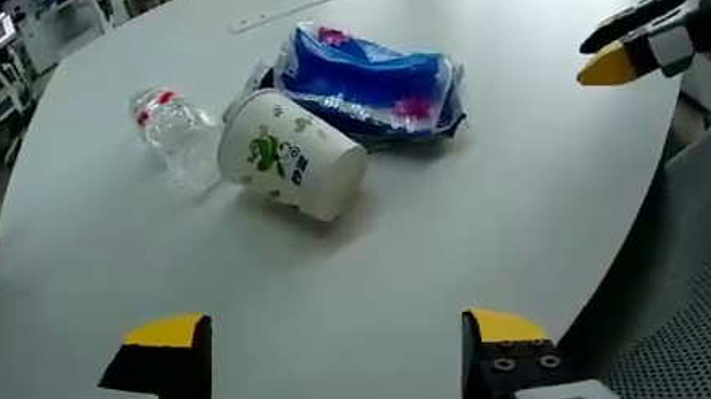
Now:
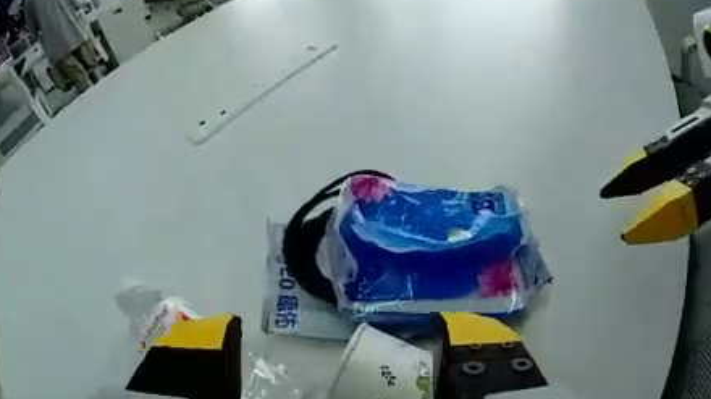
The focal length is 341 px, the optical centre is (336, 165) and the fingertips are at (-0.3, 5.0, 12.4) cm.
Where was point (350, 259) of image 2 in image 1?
[295, 60]
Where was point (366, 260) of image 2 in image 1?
[308, 67]
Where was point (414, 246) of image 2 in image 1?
[346, 60]
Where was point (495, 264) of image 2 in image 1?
[415, 97]
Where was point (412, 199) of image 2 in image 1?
[364, 46]
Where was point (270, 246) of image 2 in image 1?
[254, 74]
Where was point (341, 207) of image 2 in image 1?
[301, 27]
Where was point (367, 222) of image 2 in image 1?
[318, 41]
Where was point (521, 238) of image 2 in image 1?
[437, 72]
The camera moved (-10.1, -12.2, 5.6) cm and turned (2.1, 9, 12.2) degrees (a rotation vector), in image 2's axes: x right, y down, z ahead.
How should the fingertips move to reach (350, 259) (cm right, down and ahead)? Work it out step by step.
Match in image 1: (295, 60)
Lens distortion: small
Corrected for the turn = (295, 60) rotated by (-2.1, -9, -12.2) degrees = (219, 87)
Disparity in y = 87 - 259 = -172 px
Pixels from centre = 87 - 165 = -78 px
Depth = (focal length * move down - pixels from centre * move ahead) / disparity = (341 * (-12.2) - (-78) * 5.6) / (-172) = (-4160.2 - (-436.8)) / (-172) = -3723.4 / (-172) = 21.6 cm
Right of the camera = (x - centre x) * depth / focal length = (350 - 336) * 21.6 / 341 = 0.9 cm
Down from the camera = (y - centre y) * depth / focal length = (259 - 165) * 21.6 / 341 = 6.0 cm
From the fingertips = (right, down, depth) - fingertips = (0.9, 6.0, 21.6) - (-0.3, 5.0, 12.4) = (1.2, 1.0, 9.2) cm
Is that point where the fingertips would close? no
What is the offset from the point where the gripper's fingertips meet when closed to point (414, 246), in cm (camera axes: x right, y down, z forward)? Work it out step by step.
Match in image 1: (346, 60)
Lens distortion: small
Corrected for the turn = (346, 60) rotated by (-2.1, -9, -12.2) degrees = (272, 78)
Disparity in y = 78 - 246 = -168 px
Pixels from centre = 78 - 165 = -87 px
Depth = (focal length * move down - pixels from centre * move ahead) / disparity = (341 * (-12.2) - (-87) * 5.6) / (-168) = (-4160.2 - (-487.2)) / (-168) = -3673 / (-168) = 21.9 cm
Right of the camera: about 5.2 cm
Down from the camera: about 5.4 cm
From the fingertips = (right, down, depth) - fingertips = (5.2, 5.4, 21.9) - (-0.3, 5.0, 12.4) = (5.5, 0.4, 9.5) cm
Is that point where the fingertips would close? no
